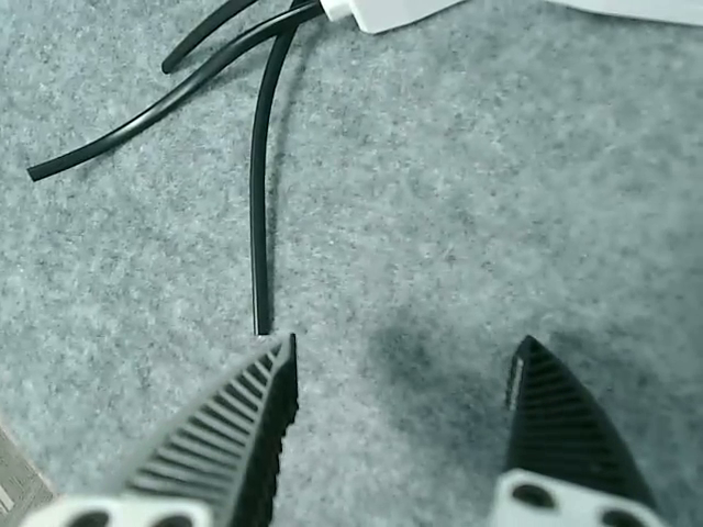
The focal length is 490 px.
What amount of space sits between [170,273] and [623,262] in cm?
14.0

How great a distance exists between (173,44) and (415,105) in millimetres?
100

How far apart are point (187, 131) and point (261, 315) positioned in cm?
7.5

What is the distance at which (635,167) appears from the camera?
5.06 inches

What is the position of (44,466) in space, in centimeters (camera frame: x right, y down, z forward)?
(-11.2, 7.4, 18.2)

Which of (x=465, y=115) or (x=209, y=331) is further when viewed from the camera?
(x=209, y=331)

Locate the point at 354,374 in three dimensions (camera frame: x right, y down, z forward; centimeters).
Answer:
(0.1, 3.3, 14.7)

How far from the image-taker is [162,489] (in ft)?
0.260

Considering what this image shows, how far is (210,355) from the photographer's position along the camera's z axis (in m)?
0.164

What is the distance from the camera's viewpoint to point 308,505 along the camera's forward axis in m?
0.147

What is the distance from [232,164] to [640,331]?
13.2cm

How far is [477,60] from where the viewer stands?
0.146m

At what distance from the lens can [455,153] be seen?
0.475ft

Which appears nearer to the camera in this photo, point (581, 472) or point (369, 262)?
point (581, 472)

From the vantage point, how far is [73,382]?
0.183m

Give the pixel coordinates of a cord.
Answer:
[260, 198]

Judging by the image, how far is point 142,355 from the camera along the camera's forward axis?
0.174 metres
